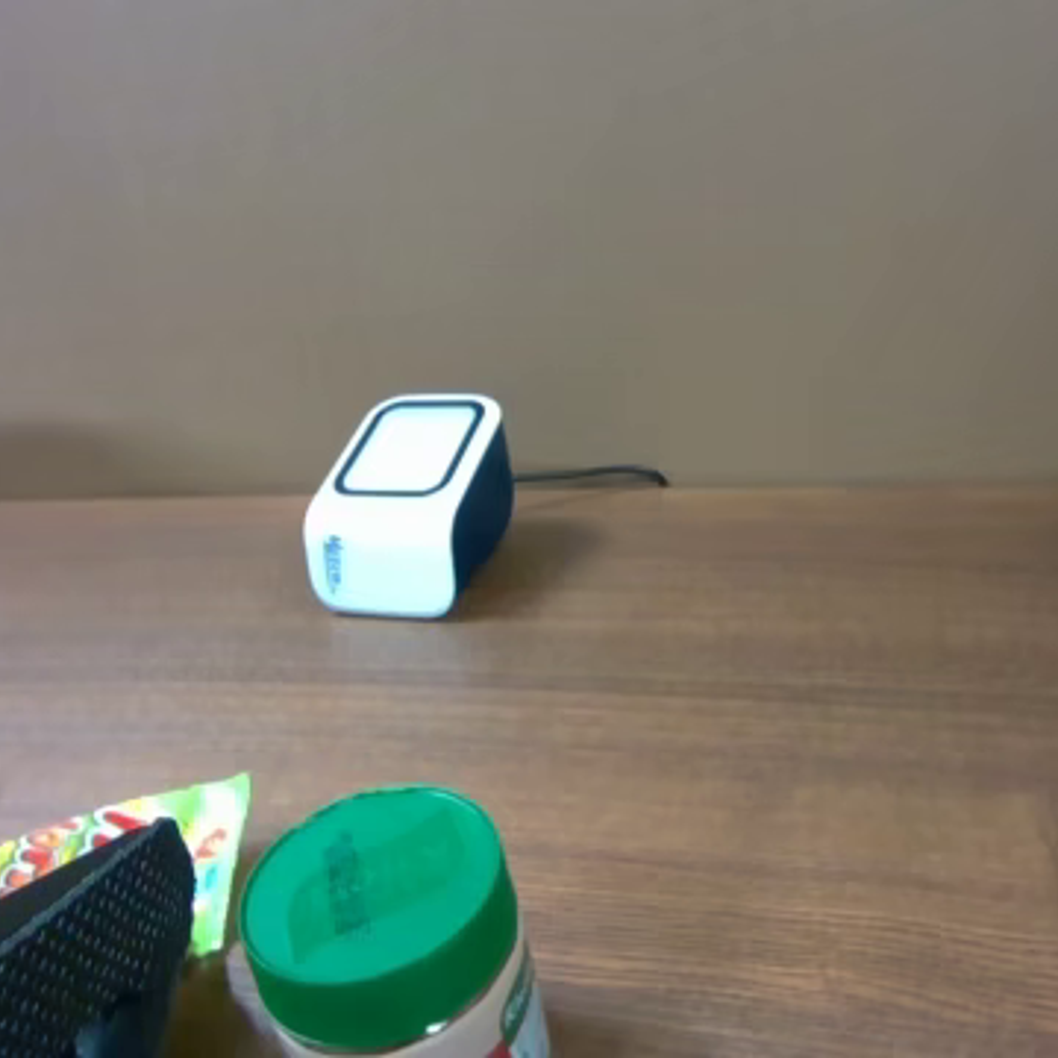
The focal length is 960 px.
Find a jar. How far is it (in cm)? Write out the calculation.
Location: (380, 915)
Edges: (242, 922), (521, 922)
Span in pixels = 521 - 242 = 279 px
True span ≈ 6.5 cm
Distance = focal length × true span / span in pixels = 960 × 6.5 / 279 = 22.4 cm
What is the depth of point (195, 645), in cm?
52.1
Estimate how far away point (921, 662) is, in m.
0.44
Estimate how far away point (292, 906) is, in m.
0.23
